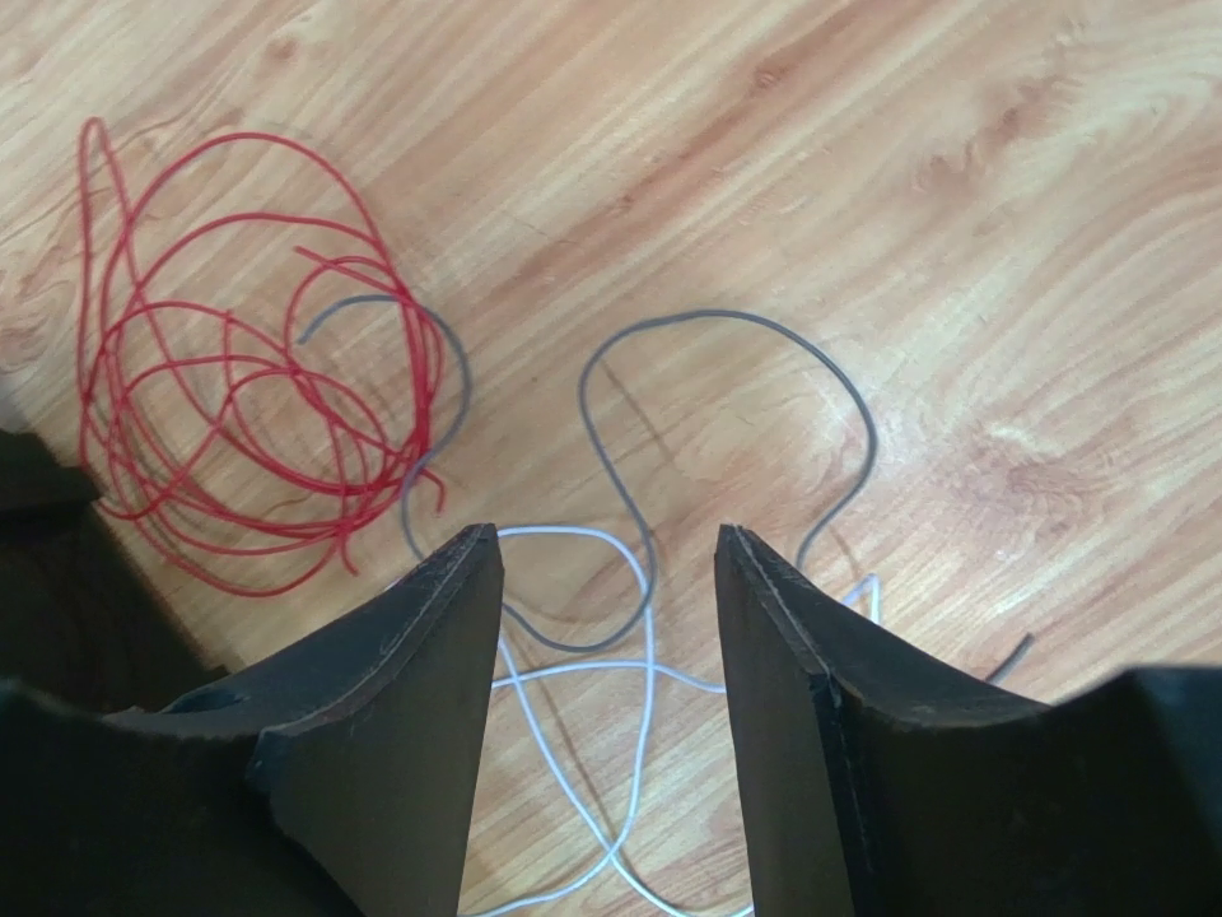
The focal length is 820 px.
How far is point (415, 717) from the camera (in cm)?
9.1
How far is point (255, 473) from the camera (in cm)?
28.8
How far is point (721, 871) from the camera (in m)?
0.272
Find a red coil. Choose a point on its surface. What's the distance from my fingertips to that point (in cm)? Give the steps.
Where the fingertips would meet: pixel (604, 550), depth ≈ 14.9 cm
Red coil: pixel (157, 494), depth ≈ 29.6 cm
Forward = object depth - fingertip depth = 29.6 - 14.9 = 14.7 cm
Right of the fingertips ≈ -16.3 cm
Down from the fingertips ≈ -0.3 cm
Total distance = √(forward² + right² + down²) = √(14.7² + (-16.3)² + (-0.3)²) = 22.0 cm
